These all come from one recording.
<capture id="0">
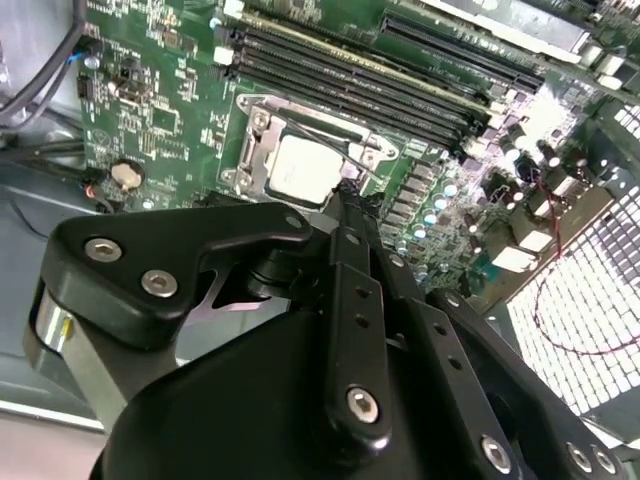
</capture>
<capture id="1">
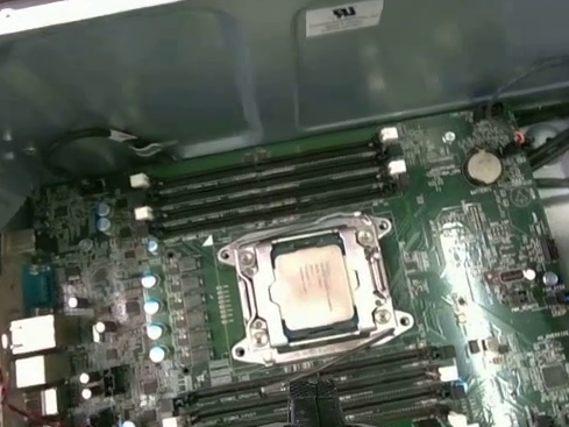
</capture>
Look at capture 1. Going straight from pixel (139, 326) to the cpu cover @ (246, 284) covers 0.066 metres.
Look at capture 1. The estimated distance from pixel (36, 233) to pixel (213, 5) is 0.170 metres.
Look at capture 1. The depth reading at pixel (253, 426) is 0.247 metres.
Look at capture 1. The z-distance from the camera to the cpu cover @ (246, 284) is 0.264 metres.
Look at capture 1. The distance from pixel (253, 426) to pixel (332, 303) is 0.079 metres.
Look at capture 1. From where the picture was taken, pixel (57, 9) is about 0.139 metres away.
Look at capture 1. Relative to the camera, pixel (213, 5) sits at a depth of 0.161 metres.
